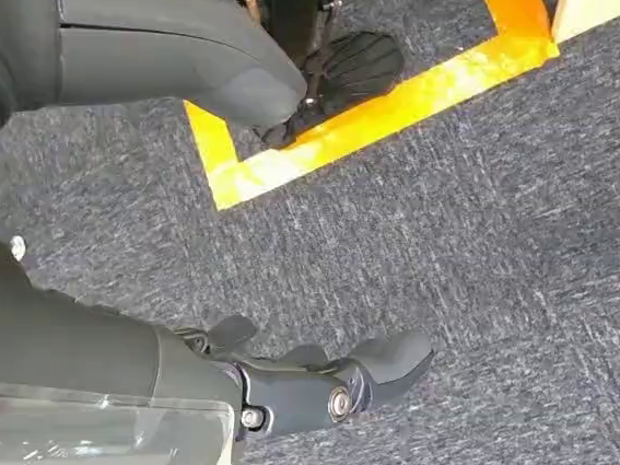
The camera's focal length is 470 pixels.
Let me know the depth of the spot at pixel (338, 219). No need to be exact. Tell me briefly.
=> From where the picture was taken, the spot at pixel (338, 219) is about 712 millimetres away.
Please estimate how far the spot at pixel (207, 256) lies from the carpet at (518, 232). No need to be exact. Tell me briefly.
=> The estimated distance from the carpet at (518, 232) to the spot at pixel (207, 256) is 478 millimetres.
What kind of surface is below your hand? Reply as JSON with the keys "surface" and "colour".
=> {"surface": "carpet", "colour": "dark grey"}
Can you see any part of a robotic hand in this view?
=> Yes, dark jointed fingers are visible.
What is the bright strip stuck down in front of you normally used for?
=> It looks like tape, which is normally used for sticking things down or marking out an area.
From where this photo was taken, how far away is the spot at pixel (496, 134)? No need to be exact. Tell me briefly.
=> The range from the camera to the spot at pixel (496, 134) is 638 millimetres.
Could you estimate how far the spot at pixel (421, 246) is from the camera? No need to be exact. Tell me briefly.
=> The depth of the spot at pixel (421, 246) is 671 millimetres.
